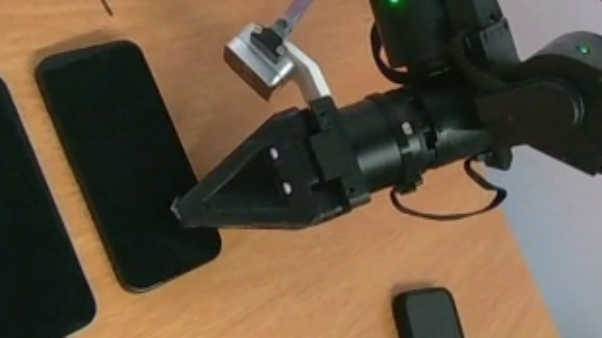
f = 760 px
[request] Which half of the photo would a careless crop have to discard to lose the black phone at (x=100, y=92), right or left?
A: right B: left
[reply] B
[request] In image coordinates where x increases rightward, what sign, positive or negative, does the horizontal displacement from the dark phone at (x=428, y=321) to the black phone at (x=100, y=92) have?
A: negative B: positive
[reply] A
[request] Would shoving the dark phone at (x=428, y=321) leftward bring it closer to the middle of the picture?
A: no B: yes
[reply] B
